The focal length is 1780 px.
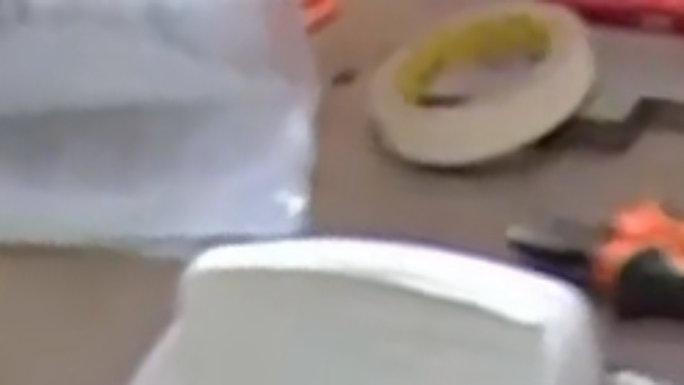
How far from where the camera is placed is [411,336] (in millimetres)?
600

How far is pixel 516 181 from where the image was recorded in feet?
2.56

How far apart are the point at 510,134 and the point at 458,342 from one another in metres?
0.20

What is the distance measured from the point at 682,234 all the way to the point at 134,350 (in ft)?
0.83

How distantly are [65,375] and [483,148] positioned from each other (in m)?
0.21

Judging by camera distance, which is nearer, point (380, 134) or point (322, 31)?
point (380, 134)

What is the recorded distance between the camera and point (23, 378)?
785 mm

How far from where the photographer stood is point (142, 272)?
30.18 inches

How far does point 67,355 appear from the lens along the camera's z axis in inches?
30.76

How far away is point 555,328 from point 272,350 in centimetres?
12.7

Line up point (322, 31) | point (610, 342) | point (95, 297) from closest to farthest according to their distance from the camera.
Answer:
point (610, 342) < point (95, 297) < point (322, 31)

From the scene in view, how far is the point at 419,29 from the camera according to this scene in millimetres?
973

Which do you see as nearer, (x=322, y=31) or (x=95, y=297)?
(x=95, y=297)

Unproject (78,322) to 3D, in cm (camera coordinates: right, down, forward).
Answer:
(-11.3, 5.6, 77.9)

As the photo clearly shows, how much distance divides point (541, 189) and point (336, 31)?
22.2 cm

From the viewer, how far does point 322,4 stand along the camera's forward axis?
968 mm

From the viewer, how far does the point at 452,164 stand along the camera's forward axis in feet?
2.58

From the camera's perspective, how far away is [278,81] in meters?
0.78

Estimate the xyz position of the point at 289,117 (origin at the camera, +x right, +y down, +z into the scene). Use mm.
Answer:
(-23, -33, 779)

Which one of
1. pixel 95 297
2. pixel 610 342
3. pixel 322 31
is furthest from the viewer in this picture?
pixel 322 31

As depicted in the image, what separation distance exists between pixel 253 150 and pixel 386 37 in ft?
0.74

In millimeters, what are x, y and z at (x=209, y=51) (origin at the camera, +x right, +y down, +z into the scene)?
(-59, -63, 794)
